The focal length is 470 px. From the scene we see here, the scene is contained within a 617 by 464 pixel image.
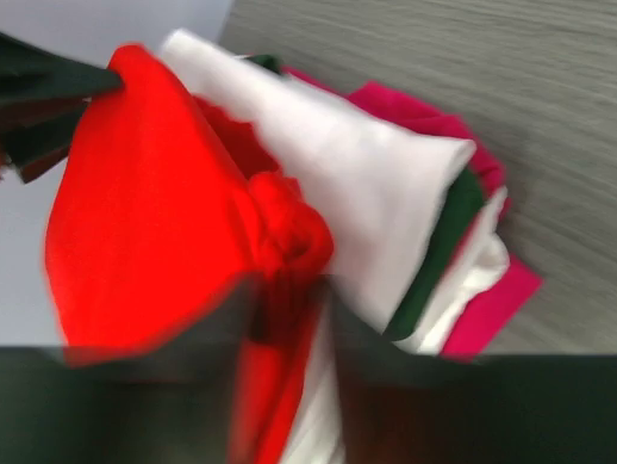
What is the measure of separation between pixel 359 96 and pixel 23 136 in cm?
21.5

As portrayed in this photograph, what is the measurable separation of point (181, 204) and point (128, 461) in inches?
6.89

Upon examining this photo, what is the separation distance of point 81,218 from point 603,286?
0.907ft

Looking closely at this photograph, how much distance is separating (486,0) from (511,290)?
160 mm

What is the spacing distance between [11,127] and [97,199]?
2.45 inches

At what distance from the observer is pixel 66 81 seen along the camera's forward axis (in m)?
0.268

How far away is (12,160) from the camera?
0.279m

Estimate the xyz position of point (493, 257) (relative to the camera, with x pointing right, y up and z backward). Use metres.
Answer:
(0.089, -0.012, -0.226)

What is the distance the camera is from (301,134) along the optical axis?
23.5cm

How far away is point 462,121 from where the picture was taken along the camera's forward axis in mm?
264

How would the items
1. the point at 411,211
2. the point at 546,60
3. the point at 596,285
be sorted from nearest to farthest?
the point at 411,211 < the point at 596,285 < the point at 546,60

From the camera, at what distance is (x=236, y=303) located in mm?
111

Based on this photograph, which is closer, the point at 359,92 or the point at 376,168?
the point at 376,168

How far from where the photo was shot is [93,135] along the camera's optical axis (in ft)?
0.929

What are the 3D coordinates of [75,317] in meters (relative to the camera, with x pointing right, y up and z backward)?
(-0.128, -0.047, -0.251)

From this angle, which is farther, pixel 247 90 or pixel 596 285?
pixel 247 90

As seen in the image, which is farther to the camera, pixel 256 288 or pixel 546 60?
pixel 546 60

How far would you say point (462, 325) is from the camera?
0.812 feet

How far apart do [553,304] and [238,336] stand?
0.190m

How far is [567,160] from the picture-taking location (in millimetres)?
228

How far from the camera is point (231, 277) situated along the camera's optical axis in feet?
0.548

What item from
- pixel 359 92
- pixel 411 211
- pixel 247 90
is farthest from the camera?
pixel 359 92

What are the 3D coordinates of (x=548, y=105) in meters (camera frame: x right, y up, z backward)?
(0.120, 0.063, -0.235)
